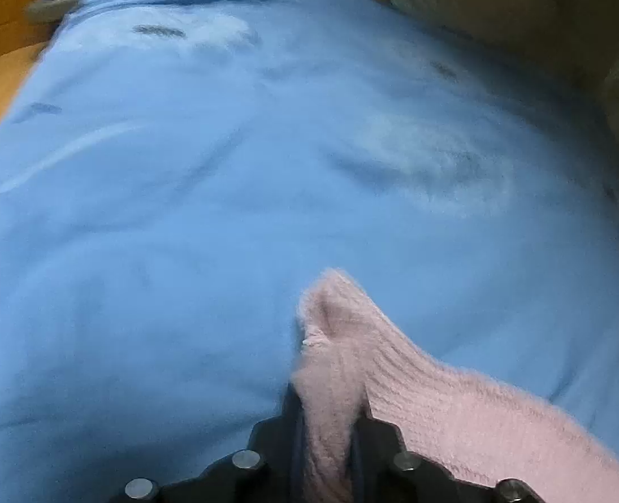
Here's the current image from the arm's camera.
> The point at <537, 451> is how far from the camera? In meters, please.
0.11 meters
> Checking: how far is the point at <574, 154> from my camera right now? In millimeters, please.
416 millimeters
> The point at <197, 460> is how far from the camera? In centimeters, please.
9 centimeters
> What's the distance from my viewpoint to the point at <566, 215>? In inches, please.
9 inches
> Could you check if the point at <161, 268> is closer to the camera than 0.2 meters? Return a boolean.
true
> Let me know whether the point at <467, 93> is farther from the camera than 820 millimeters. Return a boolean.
false
